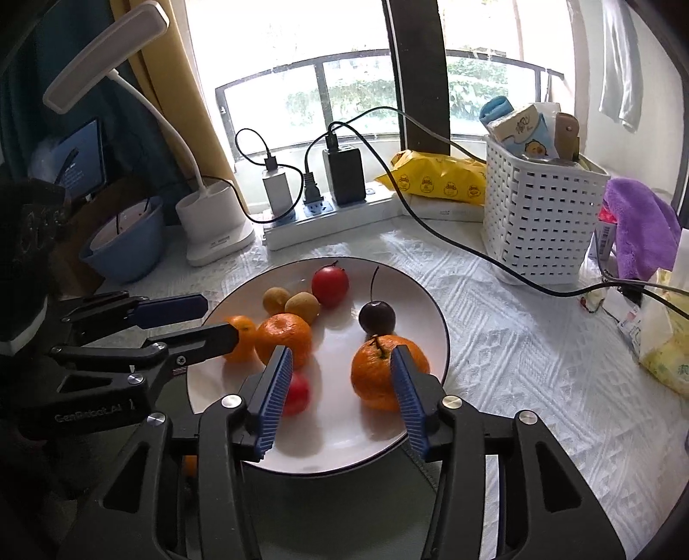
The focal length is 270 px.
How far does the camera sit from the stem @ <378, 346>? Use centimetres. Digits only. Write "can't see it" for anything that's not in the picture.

13.8

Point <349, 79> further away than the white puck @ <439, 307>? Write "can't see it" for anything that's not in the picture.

can't see it

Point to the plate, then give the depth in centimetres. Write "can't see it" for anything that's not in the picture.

<344, 452>, 11.7 cm

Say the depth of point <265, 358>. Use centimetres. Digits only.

16.1

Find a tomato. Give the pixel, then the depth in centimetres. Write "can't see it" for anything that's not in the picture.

<297, 392>, 13.4 cm

